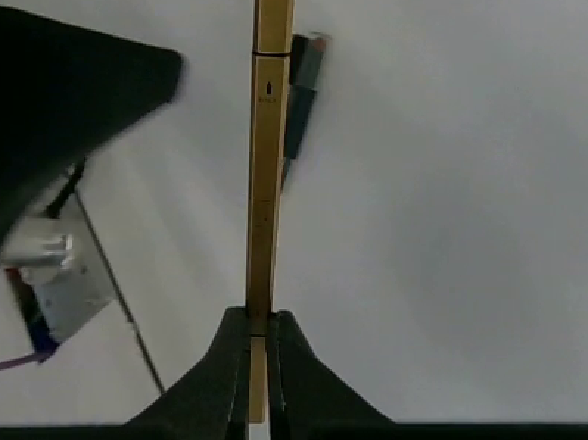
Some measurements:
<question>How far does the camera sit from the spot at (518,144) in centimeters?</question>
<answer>33.2</answer>
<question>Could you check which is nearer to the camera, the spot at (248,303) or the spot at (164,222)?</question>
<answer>spot at (248,303)</answer>
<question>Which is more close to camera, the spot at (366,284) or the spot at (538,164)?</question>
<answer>spot at (538,164)</answer>
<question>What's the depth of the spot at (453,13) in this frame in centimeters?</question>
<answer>35.4</answer>
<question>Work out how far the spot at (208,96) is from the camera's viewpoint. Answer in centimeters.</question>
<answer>45.0</answer>
